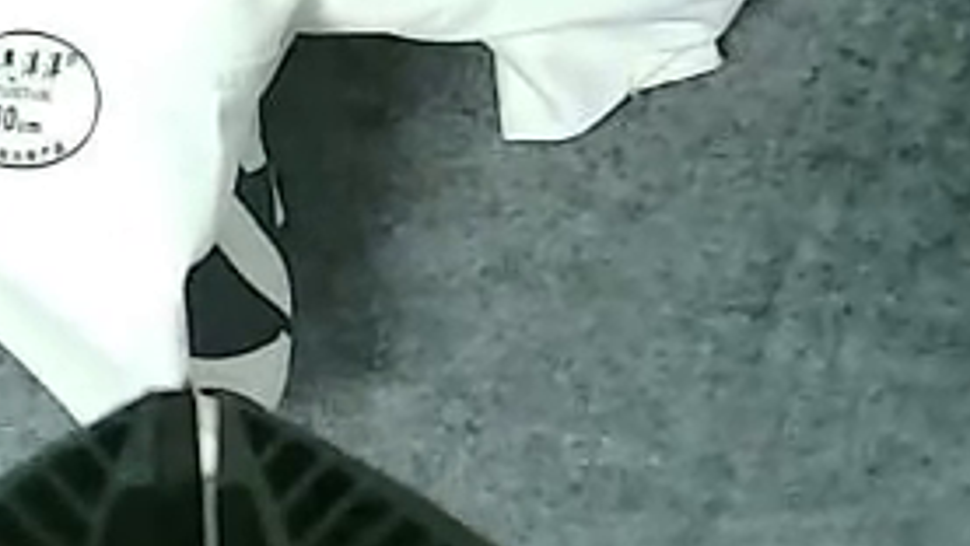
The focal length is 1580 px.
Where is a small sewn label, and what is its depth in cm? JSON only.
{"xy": [26, 89], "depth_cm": 24.6}
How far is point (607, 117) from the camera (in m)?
0.295
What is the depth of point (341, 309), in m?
0.303
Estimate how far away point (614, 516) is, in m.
0.287
